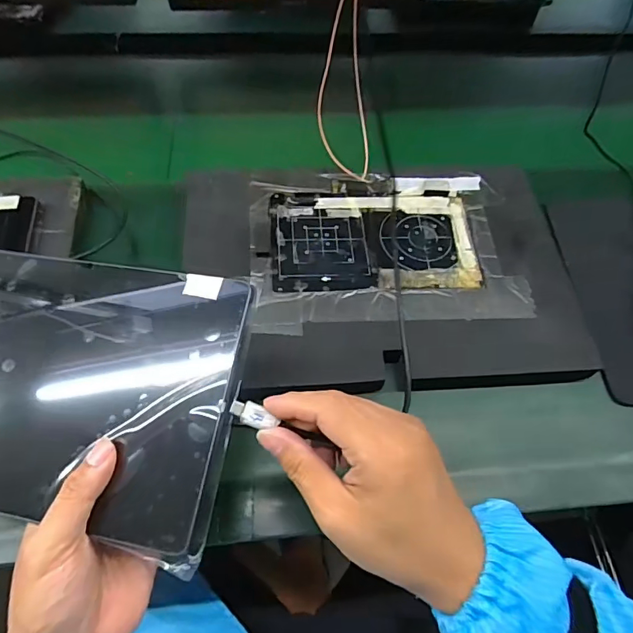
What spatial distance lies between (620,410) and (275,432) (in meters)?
0.352

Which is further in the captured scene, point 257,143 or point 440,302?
point 257,143

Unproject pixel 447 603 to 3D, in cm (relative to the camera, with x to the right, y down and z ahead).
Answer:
(7.1, 15.7, 25.6)

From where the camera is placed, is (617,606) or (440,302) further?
(440,302)

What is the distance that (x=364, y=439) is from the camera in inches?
9.67

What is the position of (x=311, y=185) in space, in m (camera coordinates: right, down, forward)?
(-0.006, -0.147, 0.524)

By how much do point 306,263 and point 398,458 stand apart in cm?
26.6

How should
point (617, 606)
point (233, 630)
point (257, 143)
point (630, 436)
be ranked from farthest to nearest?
point (257, 143) → point (233, 630) → point (630, 436) → point (617, 606)

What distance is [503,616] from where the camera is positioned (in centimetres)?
24.6

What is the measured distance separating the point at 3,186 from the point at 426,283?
0.457m

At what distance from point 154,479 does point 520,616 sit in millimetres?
214

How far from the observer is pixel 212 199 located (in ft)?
1.636

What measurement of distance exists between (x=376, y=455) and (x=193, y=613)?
15.33 inches

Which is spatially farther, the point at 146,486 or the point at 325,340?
the point at 325,340

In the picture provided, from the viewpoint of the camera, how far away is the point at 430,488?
0.824 feet

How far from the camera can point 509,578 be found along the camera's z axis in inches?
10.02

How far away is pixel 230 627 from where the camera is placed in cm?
48.4

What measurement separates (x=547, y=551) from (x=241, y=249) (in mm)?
358

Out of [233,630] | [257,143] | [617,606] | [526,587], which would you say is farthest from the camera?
[257,143]

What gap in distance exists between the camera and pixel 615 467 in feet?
1.356

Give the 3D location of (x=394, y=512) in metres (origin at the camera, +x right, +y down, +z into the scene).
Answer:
(0.040, 0.102, 0.243)

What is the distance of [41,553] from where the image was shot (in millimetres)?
250

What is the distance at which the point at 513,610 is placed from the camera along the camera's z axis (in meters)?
0.247
